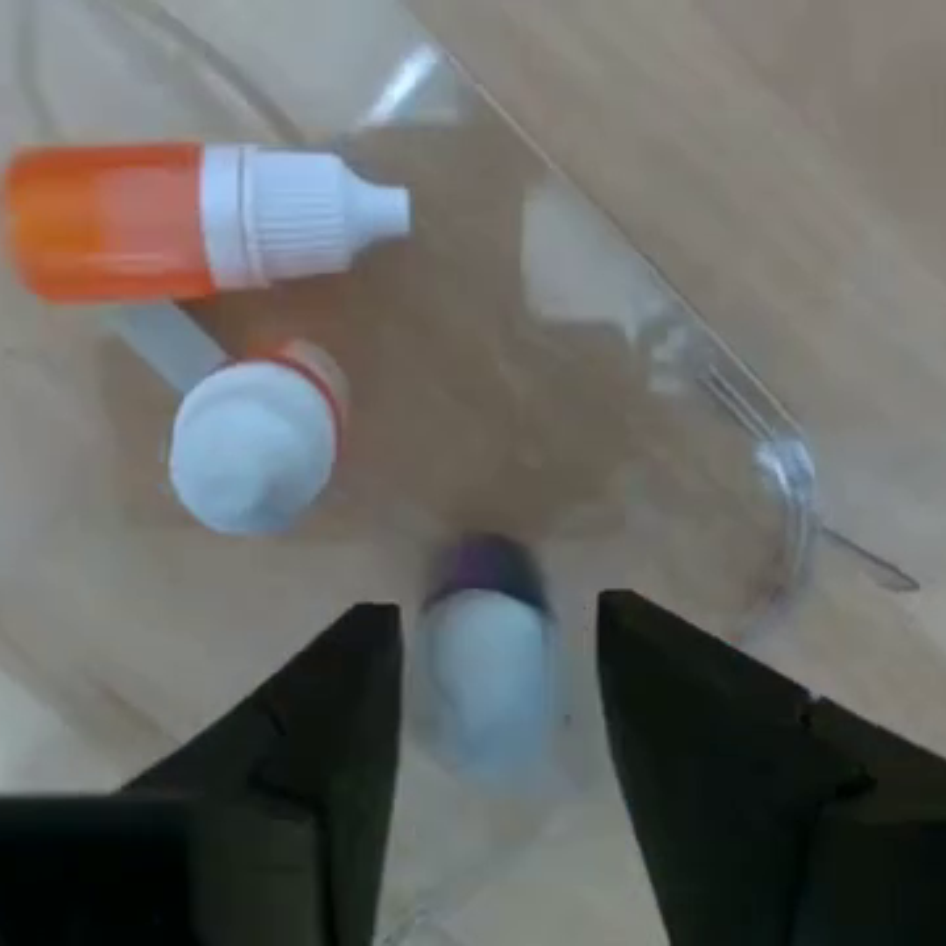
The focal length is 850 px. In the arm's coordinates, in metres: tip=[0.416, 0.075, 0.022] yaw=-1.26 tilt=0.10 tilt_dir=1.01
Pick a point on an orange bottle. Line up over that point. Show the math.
Orange bottle: pixel (143, 222)
Spot straight below the gripper: (500, 592)
Error right in the image ≈ -0.044 m
Error up in the image ≈ 0.050 m
Image right, in the arm's axes = (cos(yaw), sin(yaw)) = (cos(-1.26), sin(-1.26)) = (0.306, -0.952)
Image up, in the arm's axes = (-sin(yaw), cos(yaw)) = (0.952, 0.306)
Move = error right * image right + error up * image up = -0.044 * (0.306, -0.952) + 0.050 * (0.952, 0.306) = (0.034, 0.057) m
Target = tip + move = (0.416, 0.075) + (0.034, 0.057) = (0.450, 0.132) m
Length of the move = sqrt(0.034^2 + 0.057^2) = 0.066 m
Already lined up (within 0.02 m)? 0.066 >= 0.02, so no
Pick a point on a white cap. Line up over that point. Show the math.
White cap: pixel (295, 214)
Spot straight below the gripper: (500, 592)
Error right in the image ≈ -0.027 m
Error up in the image ≈ 0.051 m
Image right, in the arm's axes = (cos(yaw), sin(yaw)) = (cos(-1.26), sin(-1.26)) = (0.306, -0.952)
Image up, in the arm's axes = (-sin(yaw), cos(yaw)) = (0.952, 0.306)
Move = error right * image right + error up * image up = -0.027 * (0.306, -0.952) + 0.051 * (0.952, 0.306) = (0.040, 0.041) m
Target = tip + move = (0.416, 0.075) + (0.040, 0.041) = (0.456, 0.116) m
Length of the move = sqrt(0.040^2 + 0.041^2) = 0.057 m
Already lined up (within 0.02 m)? 0.057 >= 0.02, so no
